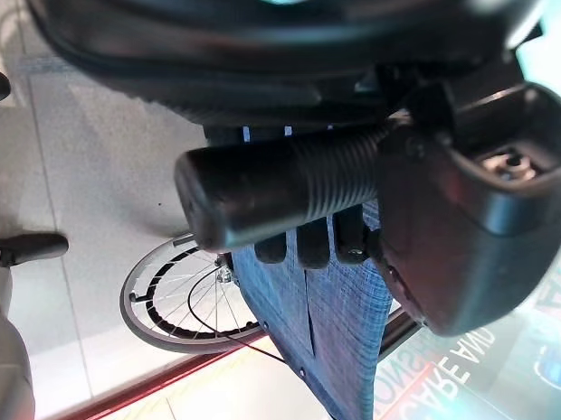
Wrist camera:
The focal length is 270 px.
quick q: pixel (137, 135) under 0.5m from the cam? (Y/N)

N

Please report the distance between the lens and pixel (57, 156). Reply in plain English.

It's about 0.61m away.

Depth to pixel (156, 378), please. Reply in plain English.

Roughly 1.01m.

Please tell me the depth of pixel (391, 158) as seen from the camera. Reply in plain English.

0.06m from the camera.

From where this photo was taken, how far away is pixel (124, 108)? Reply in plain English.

Roughly 0.65m from the viewpoint.

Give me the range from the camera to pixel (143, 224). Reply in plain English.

The camera is 0.77m from pixel (143, 224).

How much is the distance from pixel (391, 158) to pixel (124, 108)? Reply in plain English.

~0.73m

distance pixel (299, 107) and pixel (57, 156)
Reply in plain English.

Around 0.73m.

